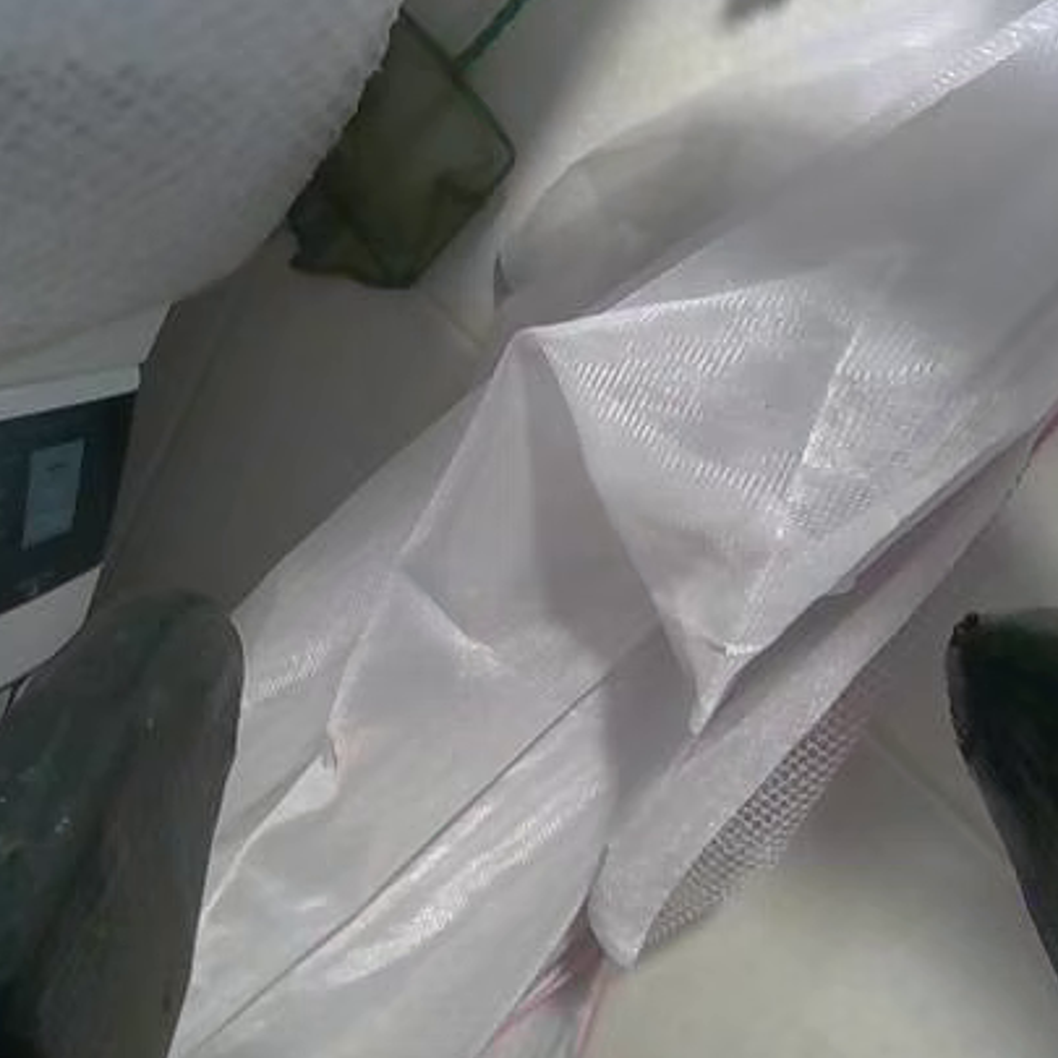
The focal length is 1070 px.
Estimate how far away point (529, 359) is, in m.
0.299
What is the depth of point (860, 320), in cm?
26.8
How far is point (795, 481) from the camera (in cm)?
26.2
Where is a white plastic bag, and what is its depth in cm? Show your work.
Position in the image: (594, 609)
Endpoints: (507, 352), (889, 639)
Apparent size = √((889 - 507)² + (639 - 352)²) = 478 px
Actual size ≈ 15.0 cm
Depth = focal length × actual size / apparent size = 1070 × 15.0 / 478 = 33.6 cm
